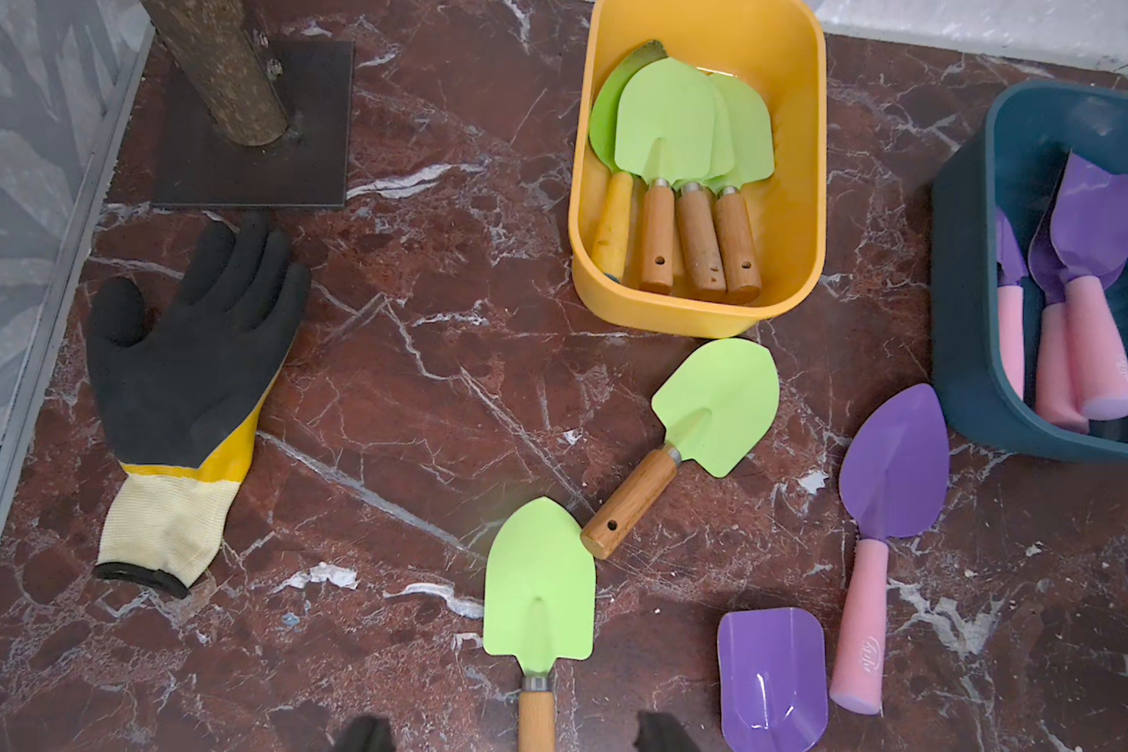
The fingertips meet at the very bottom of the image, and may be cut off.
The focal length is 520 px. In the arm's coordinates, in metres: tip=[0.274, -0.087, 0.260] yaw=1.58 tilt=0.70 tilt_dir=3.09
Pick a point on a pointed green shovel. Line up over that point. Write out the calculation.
Pointed green shovel: at (543, 574)
Spot straight below the gripper: (492, 627)
Error right in the image: about 0.033 m
Error up in the image: about 0.031 m
Image right, in the arm's axes = (cos(yaw), sin(yaw)) = (cos(1.58), sin(1.58)) = (-0.009, 1.000)
Image up, in the arm's axes = (-sin(yaw), cos(yaw)) = (-1.000, -0.009)
Move = error right * image right + error up * image up = 0.033 * (-0.009, 1.000) + 0.031 * (-1.000, -0.009) = (-0.031, 0.033) m
Goal = tip + move = (0.274, -0.087) + (-0.031, 0.033) = (0.243, -0.054) m
Length of the move = sqrt((-0.031)^2 + 0.033^2) = 0.045 m
Lined up to begin with (within 0.02 m)? 0.045 >= 0.02, so no
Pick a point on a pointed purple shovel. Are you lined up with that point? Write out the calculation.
Pointed purple shovel: at (893, 474)
Spot straight below the gripper: (492, 627)
Error right in the image: about 0.281 m
Error up in the image: about 0.094 m
Image right, in the arm's axes = (cos(yaw), sin(yaw)) = (cos(1.58), sin(1.58)) = (-0.009, 1.000)
Image up, in the arm's axes = (-sin(yaw), cos(yaw)) = (-1.000, -0.009)
Move = error right * image right + error up * image up = 0.281 * (-0.009, 1.000) + 0.094 * (-1.000, -0.009) = (-0.097, 0.280) m
Goal = tip + move = (0.274, -0.087) + (-0.097, 0.280) = (0.177, 0.193) m
Length of the move = sqrt((-0.097)^2 + 0.280^2) = 0.296 m
Lined up (within 0.02 m)? 0.296 >= 0.02, so no
